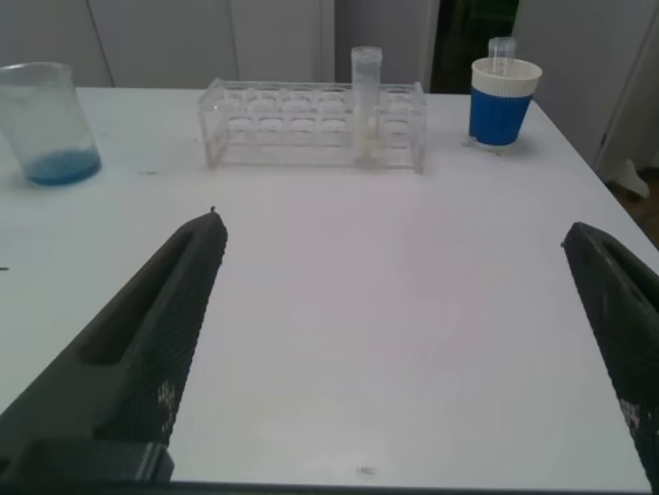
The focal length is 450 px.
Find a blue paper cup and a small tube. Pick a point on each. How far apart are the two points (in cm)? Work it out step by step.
Blue paper cup: at (503, 91), depth ≈ 49.0 cm
Small tube: at (503, 46), depth ≈ 51.9 cm
Offset across the image ≈ 6.5 cm
Depth offset = 51.9 - 49.0 = 2.9 cm
Straight-line distance = √(offset across the image² + depth offset²) = √(6.5² + 2.9²) = 7.1 cm
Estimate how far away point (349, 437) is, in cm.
25.8
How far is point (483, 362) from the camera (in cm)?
30.0
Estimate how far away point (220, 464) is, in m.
0.245
